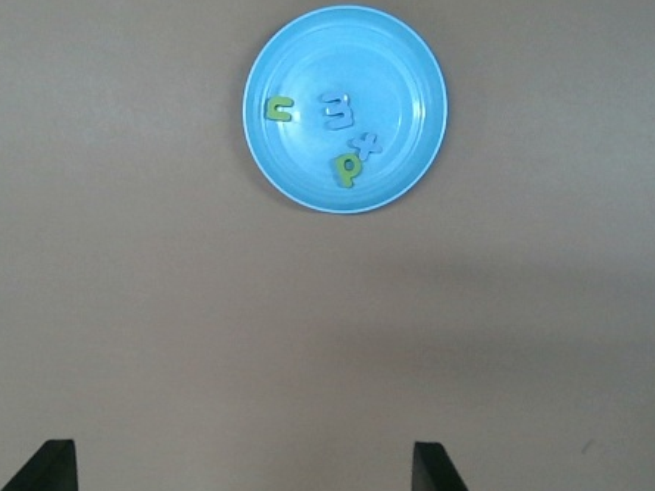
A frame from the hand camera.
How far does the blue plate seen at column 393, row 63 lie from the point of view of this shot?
0.574 metres.

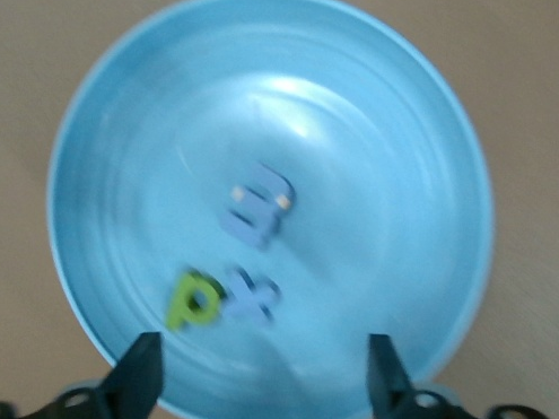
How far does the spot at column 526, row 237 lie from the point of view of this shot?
0.194 metres.

